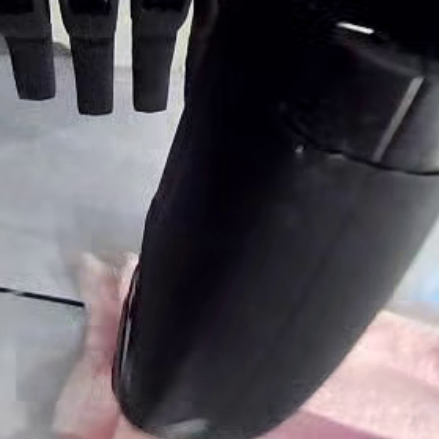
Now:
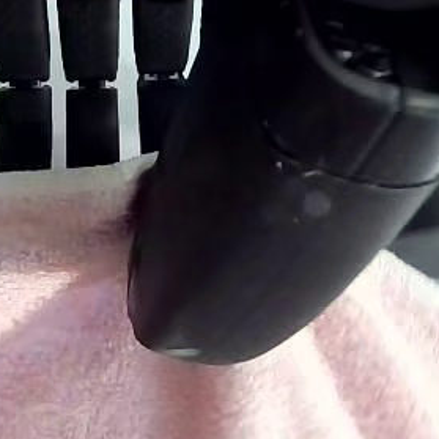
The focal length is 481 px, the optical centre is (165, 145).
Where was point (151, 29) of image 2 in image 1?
on the gripper
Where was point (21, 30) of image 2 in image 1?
on the gripper
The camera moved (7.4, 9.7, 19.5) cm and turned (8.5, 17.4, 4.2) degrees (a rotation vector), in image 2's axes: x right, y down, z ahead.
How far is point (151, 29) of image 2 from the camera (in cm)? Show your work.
Same point in image 1: it moves with the camera, so can't triangulate
Depth ≈ 12.8 cm
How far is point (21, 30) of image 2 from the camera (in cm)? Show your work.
Same point in image 1: it moves with the camera, so can't triangulate
Depth ≈ 11.8 cm
